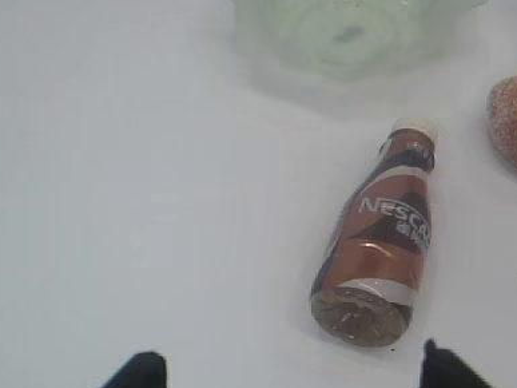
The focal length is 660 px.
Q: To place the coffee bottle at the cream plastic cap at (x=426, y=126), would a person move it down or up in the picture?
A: up
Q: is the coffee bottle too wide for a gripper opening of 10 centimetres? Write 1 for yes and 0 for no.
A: 0
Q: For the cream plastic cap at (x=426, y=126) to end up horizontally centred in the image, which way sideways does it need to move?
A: left
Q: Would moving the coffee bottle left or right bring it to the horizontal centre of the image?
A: left
